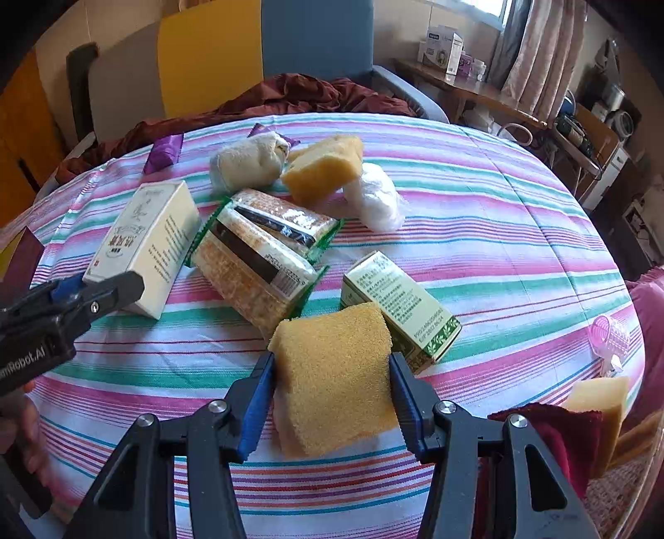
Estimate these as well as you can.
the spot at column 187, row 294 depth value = 168 millimetres.
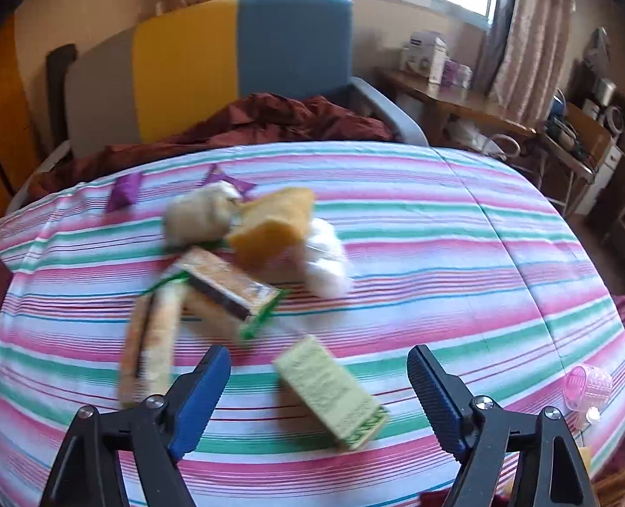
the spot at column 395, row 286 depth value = 221 millimetres.
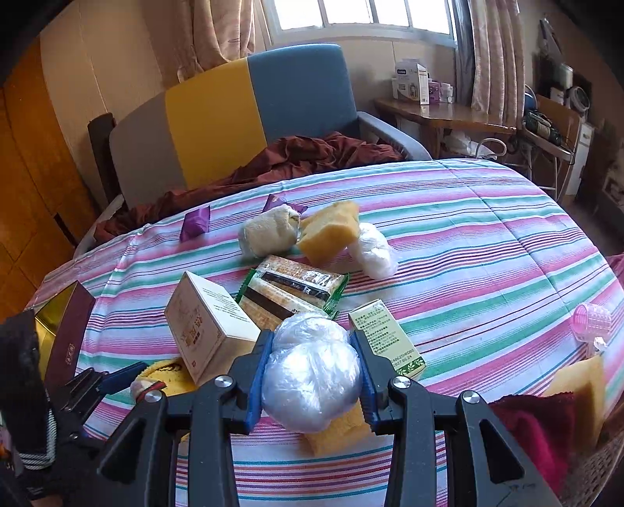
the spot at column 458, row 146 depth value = 720 millimetres.
